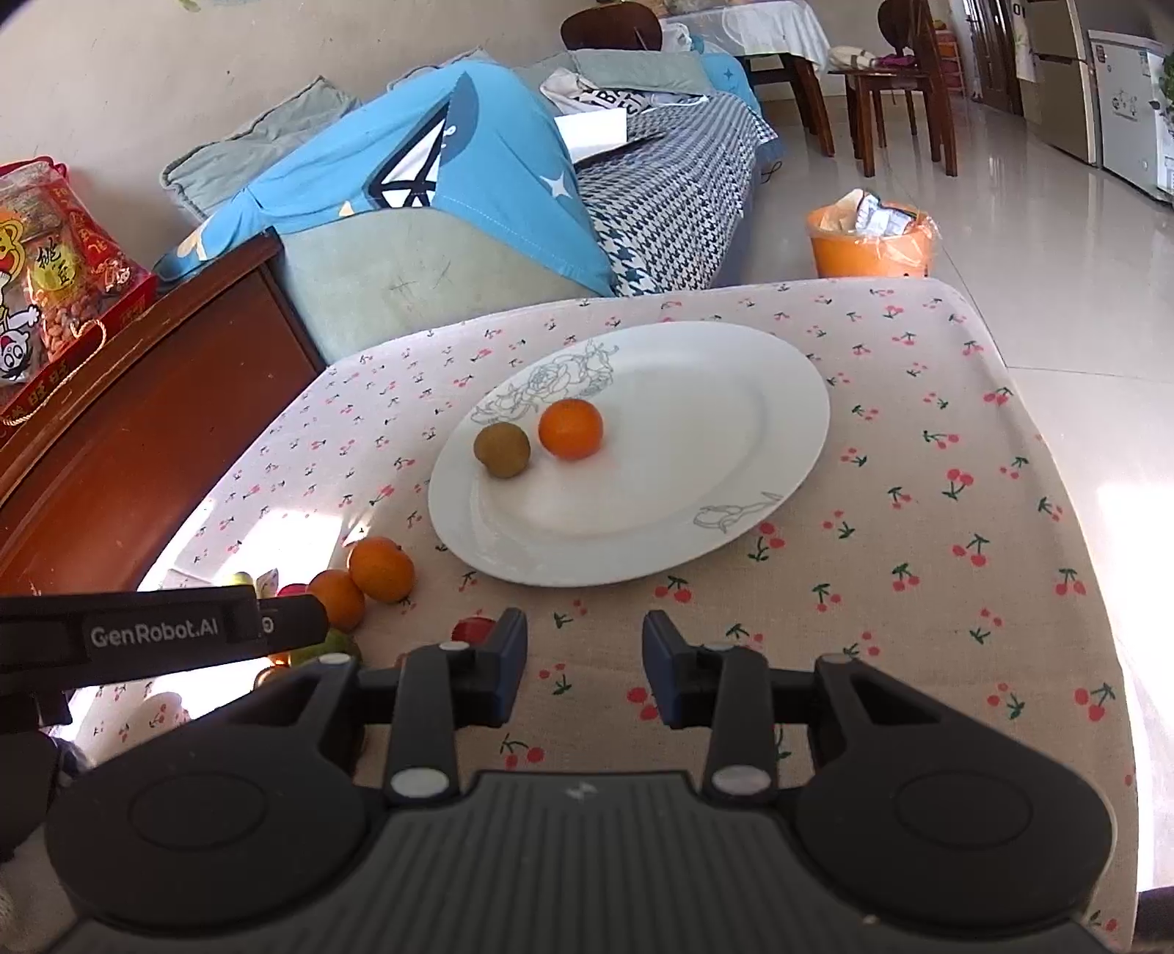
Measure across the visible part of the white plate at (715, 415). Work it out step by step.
True span ~ 20.1 cm
Edge pixels: (430, 516), (826, 391)
Span in pixels = sqrt((826 - 430)**2 + (516 - 391)**2) = 415 px
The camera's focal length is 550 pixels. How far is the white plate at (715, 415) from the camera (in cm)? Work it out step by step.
Distance from the camera = focal length * true span / span in pixels = 550 * 20.1 / 415 = 26.6 cm
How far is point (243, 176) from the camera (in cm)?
58.7
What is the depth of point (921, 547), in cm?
17.8
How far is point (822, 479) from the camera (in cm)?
22.0
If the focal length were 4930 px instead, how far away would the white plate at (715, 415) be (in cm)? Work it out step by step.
Distance from the camera = focal length * true span / span in pixels = 4930 * 20.1 / 415 = 238.8 cm
